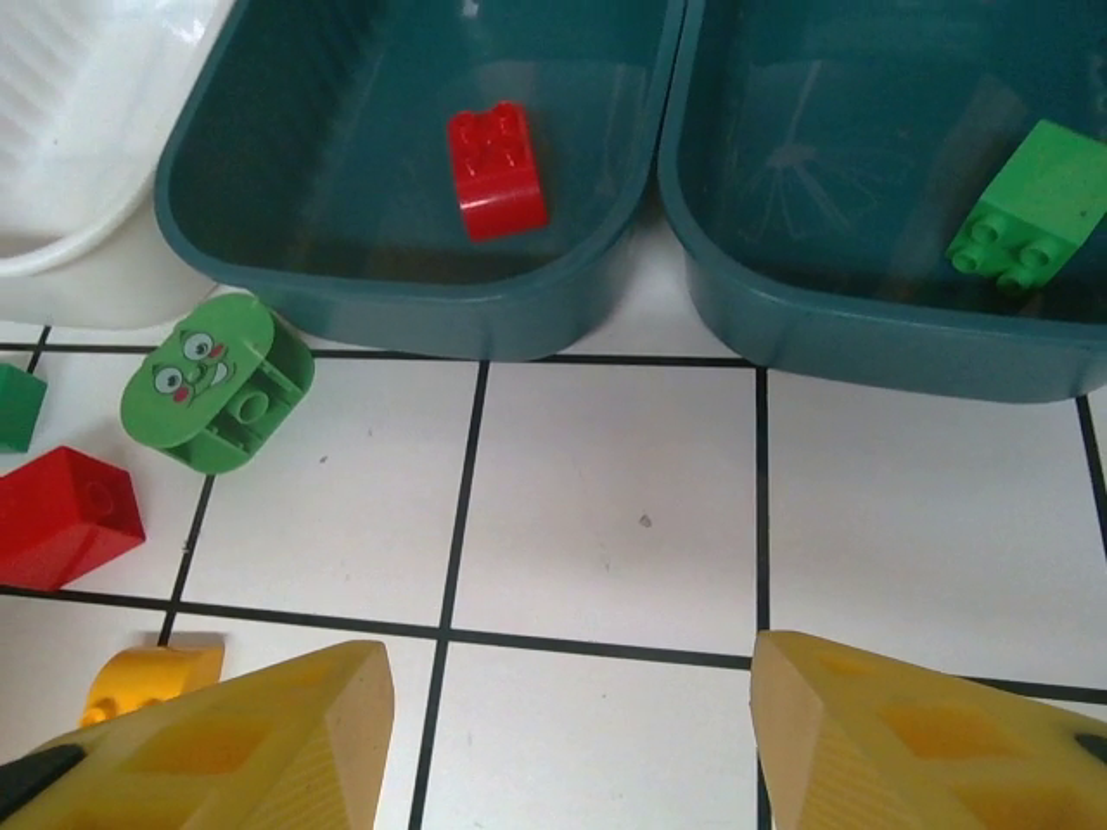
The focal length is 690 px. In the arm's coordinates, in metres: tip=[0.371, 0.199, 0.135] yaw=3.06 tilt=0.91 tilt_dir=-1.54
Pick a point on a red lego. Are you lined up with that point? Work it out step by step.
Red lego: pixel (497, 182)
Going straight down, the gripper lands at: (629, 711)
Gap right in the picture ≈ -0.037 m
Gap up in the picture ≈ 0.186 m
Picture right, in the arm's axes = (cos(yaw), sin(yaw)) = (cos(3.06), sin(3.06)) = (-0.997, 0.082)
Picture up, in the arm's axes = (-sin(yaw), cos(yaw)) = (-0.082, -0.997)
Move = gap right × picture right + gap up × picture up = -0.037 × (-0.997, 0.082) + 0.186 × (-0.082, -0.997) = (0.022, -0.188) m
Goal = tip + move = (0.371, 0.199) + (0.022, -0.188) = (0.393, 0.011) m
Distance to move = √(0.022² + (-0.188)²) = 0.189 m
Lined up (within 0.02 m)? 0.189 ≥ 0.02, so no
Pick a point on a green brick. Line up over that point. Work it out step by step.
Green brick: pixel (1043, 203)
Going straight down, the gripper lands at: (629, 711)
Gap right in the picture ≈ 0.138 m
Gap up in the picture ≈ 0.139 m
Picture right, in the arm's axes = (cos(yaw), sin(yaw)) = (cos(3.06), sin(3.06)) = (-0.997, 0.082)
Picture up, in the arm's axes = (-sin(yaw), cos(yaw)) = (-0.082, -0.997)
Move = gap right × picture right + gap up × picture up = 0.138 × (-0.997, 0.082) + 0.139 × (-0.082, -0.997) = (-0.149, -0.127) m
Goal = tip + move = (0.371, 0.199) + (-0.149, -0.127) = (0.222, 0.072) m
Distance to move = √((-0.149)² + (-0.127)²) = 0.196 m
Lined up to begin with (within 0.02 m)? 0.196 ≥ 0.02, so no
